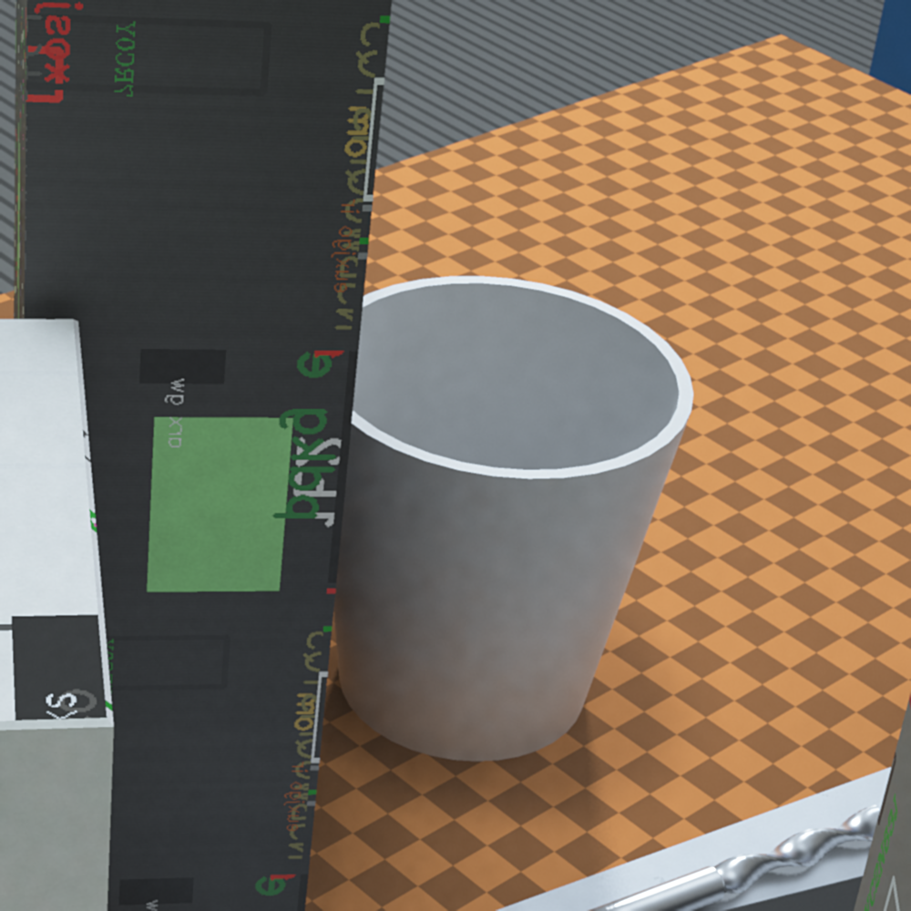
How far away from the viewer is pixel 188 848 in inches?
18.12

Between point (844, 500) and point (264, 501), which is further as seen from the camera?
point (844, 500)

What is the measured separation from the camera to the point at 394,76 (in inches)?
119.72

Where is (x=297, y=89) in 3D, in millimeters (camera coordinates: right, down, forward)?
(-24, -56, 378)

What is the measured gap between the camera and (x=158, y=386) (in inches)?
15.88

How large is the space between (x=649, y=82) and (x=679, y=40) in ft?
7.91

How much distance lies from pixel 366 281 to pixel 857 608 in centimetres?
19.0

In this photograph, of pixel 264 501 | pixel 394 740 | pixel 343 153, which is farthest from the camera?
pixel 394 740

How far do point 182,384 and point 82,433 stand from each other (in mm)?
44

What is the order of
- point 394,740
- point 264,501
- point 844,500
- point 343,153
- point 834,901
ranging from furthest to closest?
point 844,500 > point 394,740 > point 834,901 > point 264,501 > point 343,153

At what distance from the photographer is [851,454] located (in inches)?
26.42

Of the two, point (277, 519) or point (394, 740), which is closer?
point (277, 519)

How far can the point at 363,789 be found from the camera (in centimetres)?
53.6

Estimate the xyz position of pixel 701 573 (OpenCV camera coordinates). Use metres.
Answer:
(0.062, 0.029, 0.617)

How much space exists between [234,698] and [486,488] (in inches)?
3.08

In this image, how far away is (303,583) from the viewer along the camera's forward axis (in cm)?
43.0

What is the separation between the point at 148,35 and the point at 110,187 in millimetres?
26

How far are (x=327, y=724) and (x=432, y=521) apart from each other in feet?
0.24

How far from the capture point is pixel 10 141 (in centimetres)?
279.0

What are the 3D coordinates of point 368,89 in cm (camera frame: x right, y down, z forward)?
(-1.3, -5.6, 37.9)

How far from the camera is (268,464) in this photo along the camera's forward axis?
0.41 m

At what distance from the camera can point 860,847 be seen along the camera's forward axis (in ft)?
1.75

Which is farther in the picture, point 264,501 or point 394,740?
point 394,740
